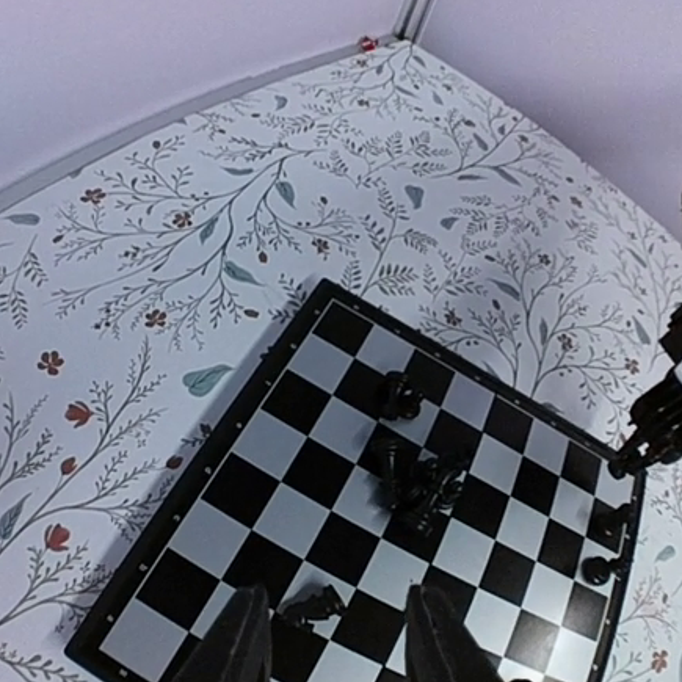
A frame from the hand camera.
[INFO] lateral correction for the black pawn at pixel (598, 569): right
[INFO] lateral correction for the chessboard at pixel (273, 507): left
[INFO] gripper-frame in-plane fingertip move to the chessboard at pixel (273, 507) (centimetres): left by 3, down by 11
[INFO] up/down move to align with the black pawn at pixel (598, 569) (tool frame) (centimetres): down by 17
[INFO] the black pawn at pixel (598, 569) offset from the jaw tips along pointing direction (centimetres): 14
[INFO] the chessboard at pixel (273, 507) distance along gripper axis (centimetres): 15
